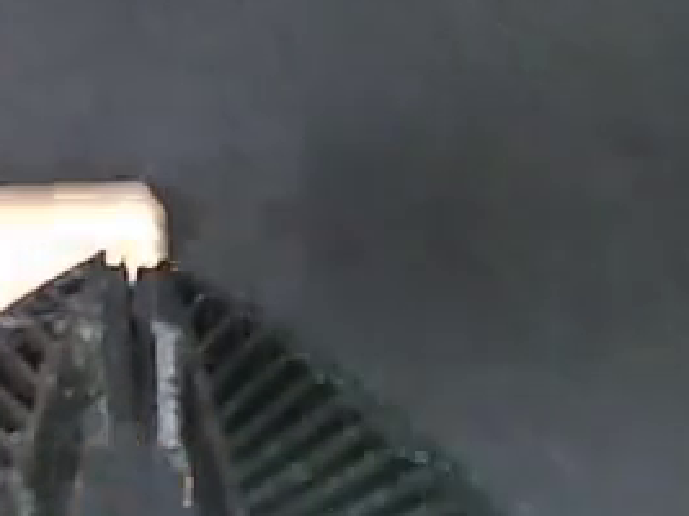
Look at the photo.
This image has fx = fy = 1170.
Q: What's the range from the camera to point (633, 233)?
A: 164 mm
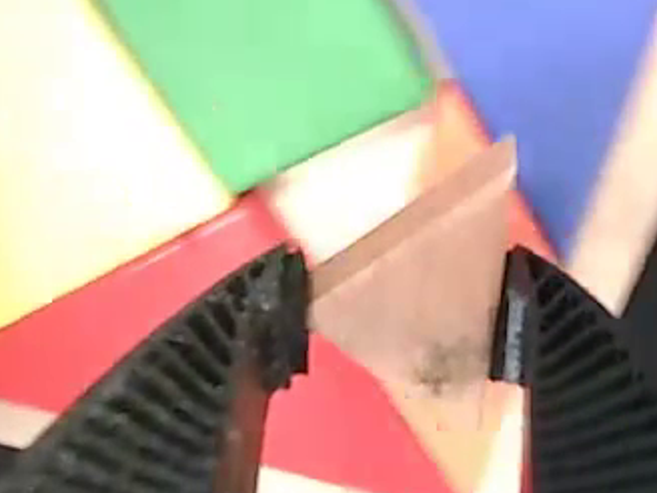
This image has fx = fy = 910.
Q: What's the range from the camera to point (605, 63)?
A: 124 mm
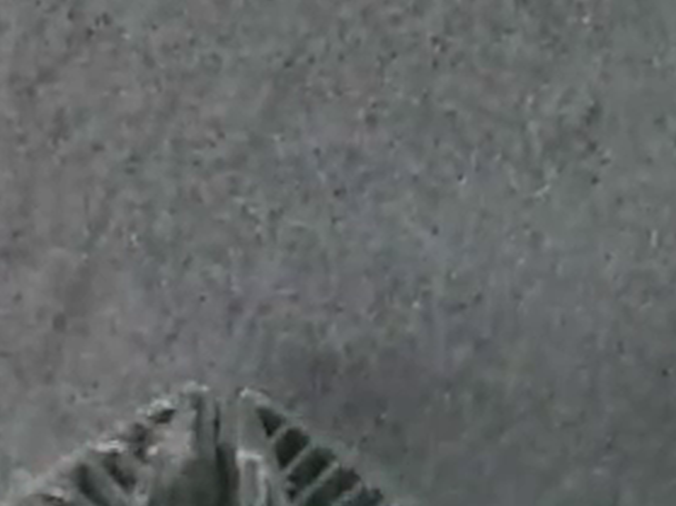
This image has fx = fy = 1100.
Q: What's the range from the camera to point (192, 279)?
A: 154 mm
